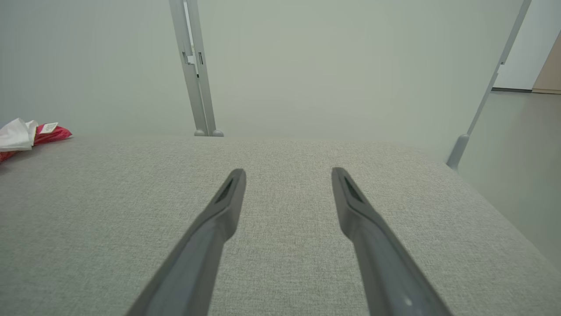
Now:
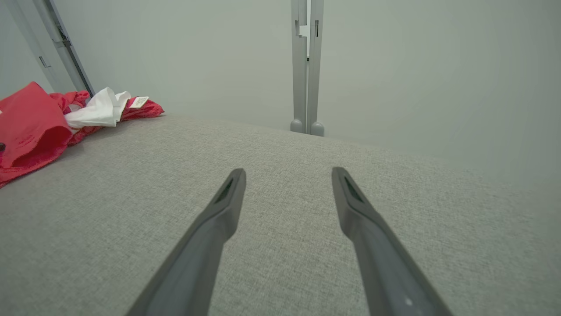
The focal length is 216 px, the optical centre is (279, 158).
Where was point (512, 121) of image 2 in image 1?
[338, 112]
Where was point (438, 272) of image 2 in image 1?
[254, 179]
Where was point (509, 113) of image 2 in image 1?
[335, 107]
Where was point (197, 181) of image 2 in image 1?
[120, 170]
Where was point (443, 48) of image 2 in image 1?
[288, 70]
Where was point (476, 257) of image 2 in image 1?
[273, 172]
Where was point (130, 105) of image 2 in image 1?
[40, 131]
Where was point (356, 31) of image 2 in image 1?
[230, 60]
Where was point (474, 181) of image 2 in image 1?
[288, 144]
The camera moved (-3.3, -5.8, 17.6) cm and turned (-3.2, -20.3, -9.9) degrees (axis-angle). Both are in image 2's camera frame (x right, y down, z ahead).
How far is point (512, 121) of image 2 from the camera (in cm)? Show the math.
In image 1: (338, 112)
Lens distortion: too large to triangulate
Depth ~ 45.8 cm
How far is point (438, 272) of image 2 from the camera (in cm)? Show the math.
In image 1: (254, 179)
Lens distortion: small
Without the rotation = (254, 179) rotated by (3.2, 20.3, 9.9) degrees = (329, 169)
Parallax in x = 329 - 438 = -109 px
Pixels from centre = 329 - 279 = 50 px
Depth = (focal length * move right - pixels from centre * move ahead) / parallax = (216 * (-3.3) - 50 * 17.6) / (-109) = (-712.8 - 880) / (-109) = -1592.8 / (-109) = 14.6 cm
